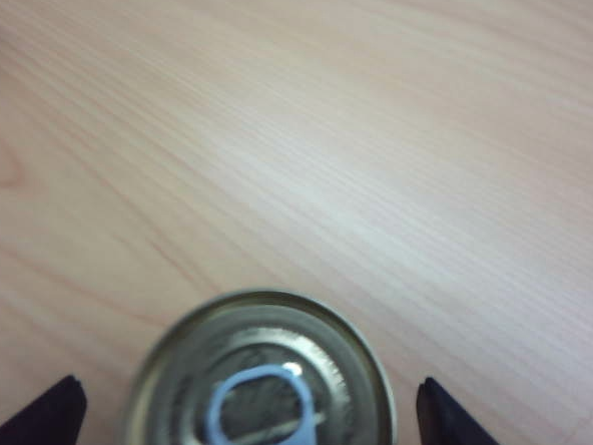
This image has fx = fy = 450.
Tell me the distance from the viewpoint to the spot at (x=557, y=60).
The distance from the camera to the spot at (x=557, y=60) comes out to 21.3 cm.
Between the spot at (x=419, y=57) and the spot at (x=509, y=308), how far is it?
Going straight from the spot at (x=509, y=308) to the spot at (x=419, y=57) covers 11.9 cm.
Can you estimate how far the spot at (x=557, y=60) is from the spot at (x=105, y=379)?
A straight line from the spot at (x=105, y=379) to the spot at (x=557, y=60) would be 22.9 cm long.
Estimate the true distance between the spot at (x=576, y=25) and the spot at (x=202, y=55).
A straight line from the spot at (x=576, y=25) to the spot at (x=202, y=55) would be 18.5 cm long.
